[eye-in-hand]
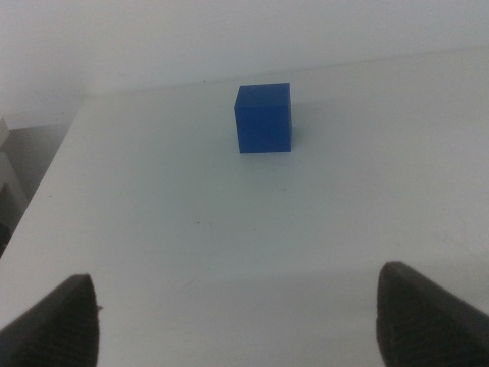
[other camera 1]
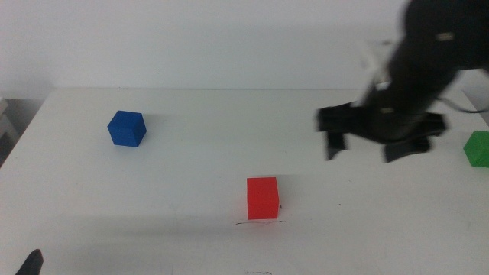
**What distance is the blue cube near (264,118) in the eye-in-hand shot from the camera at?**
41.0 centimeters

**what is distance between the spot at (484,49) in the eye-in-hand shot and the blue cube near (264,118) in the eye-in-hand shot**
35.2 centimeters

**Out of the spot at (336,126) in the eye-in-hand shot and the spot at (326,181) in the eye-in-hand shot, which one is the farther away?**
the spot at (336,126) in the eye-in-hand shot

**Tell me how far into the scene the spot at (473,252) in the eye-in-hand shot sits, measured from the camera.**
30.8 centimeters

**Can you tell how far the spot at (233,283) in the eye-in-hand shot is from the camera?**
30.7 centimeters

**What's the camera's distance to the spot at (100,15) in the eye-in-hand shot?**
55.2 centimeters

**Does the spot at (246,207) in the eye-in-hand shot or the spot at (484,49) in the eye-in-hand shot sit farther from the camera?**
the spot at (484,49) in the eye-in-hand shot

